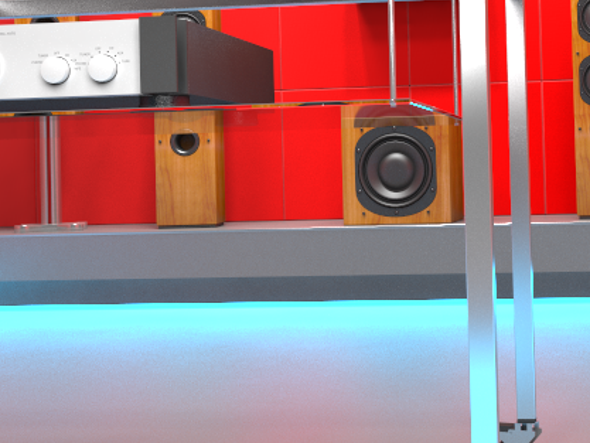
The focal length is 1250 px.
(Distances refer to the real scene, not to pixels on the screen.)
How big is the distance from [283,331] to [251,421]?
1243mm

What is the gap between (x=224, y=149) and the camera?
16.1 feet

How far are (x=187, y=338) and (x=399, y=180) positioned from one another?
1.08m

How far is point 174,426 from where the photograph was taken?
2.15 meters

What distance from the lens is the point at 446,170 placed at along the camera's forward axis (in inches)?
160

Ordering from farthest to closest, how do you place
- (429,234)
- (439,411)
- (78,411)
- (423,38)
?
(423,38) → (429,234) → (78,411) → (439,411)

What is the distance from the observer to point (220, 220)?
14.6 ft

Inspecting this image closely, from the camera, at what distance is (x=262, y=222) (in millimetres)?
4698

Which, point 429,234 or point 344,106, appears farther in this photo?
point 429,234

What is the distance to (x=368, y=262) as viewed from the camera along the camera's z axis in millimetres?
3971

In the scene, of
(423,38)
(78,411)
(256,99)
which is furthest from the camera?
(423,38)

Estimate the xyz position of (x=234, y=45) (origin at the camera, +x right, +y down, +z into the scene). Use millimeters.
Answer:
(-70, -202, 1452)

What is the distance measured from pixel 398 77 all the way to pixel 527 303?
3.12 meters

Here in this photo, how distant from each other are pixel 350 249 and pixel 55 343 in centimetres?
102

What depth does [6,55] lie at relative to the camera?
1.32 metres

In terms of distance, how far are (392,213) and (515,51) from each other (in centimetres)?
247

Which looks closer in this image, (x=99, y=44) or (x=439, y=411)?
(x=99, y=44)

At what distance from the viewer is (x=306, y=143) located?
4819 millimetres

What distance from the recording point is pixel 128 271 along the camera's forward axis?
164 inches

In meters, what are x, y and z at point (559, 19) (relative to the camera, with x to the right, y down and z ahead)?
(0.98, -0.75, 4.56)

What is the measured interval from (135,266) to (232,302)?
0.36 metres

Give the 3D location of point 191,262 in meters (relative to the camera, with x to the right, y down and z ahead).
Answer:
(-0.33, 0.13, 4.12)
